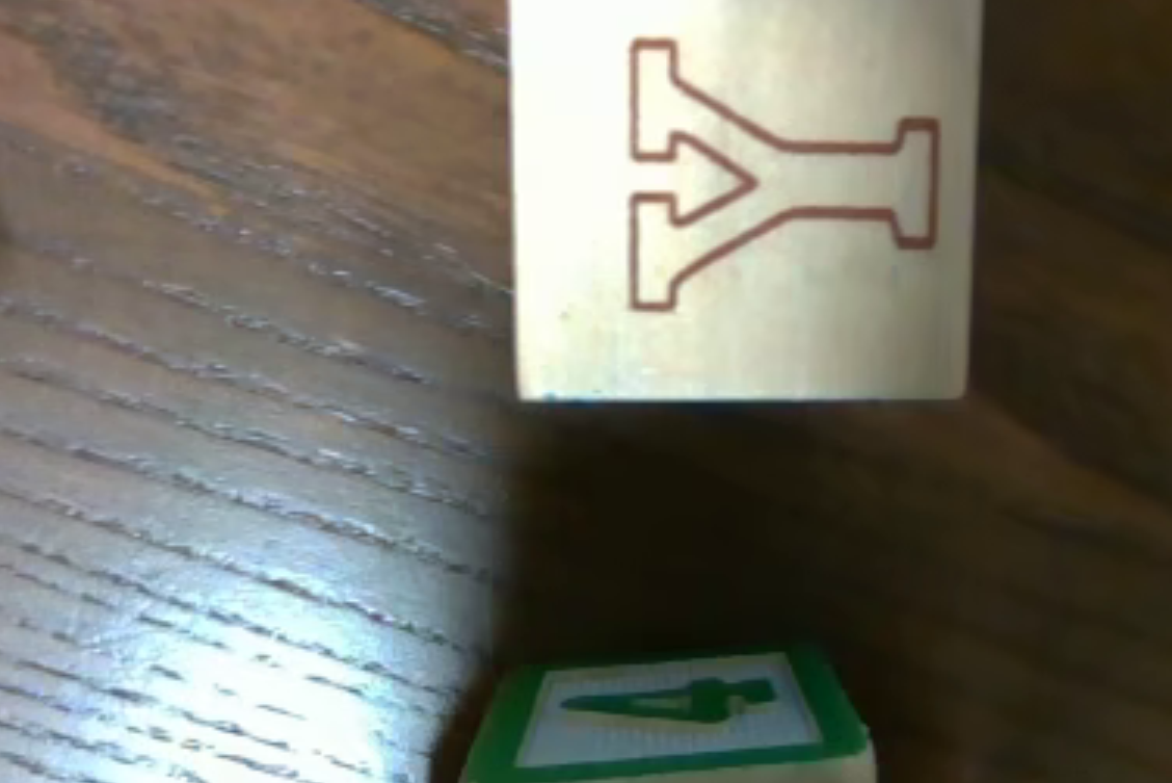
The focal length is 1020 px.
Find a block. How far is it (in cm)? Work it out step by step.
Position in the image: (743, 95)
Edges: (515, 182), (974, 182)
Size in pixels = 974 - 515 = 459 px
Real size ≈ 2.9 cm
Distance = focal length × real size / size in pixels = 1020 × 2.9 / 459 = 6.4 cm
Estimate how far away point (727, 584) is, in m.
0.099
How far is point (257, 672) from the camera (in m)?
0.098
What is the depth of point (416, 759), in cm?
10.0
